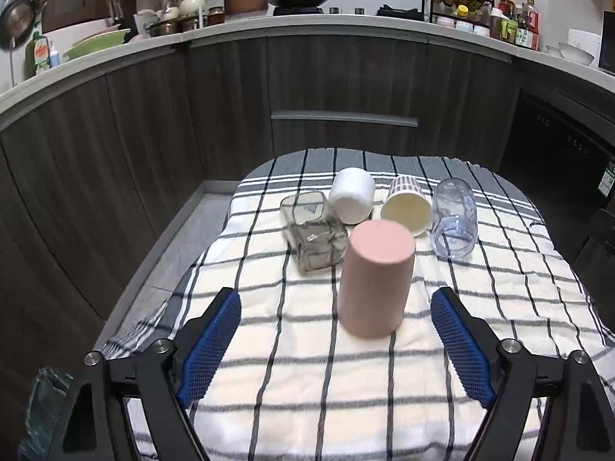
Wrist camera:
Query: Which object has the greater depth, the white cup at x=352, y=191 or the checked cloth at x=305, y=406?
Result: The white cup
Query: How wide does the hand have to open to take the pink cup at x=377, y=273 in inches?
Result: 2.4 inches
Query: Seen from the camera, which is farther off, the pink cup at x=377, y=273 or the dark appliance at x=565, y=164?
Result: The dark appliance
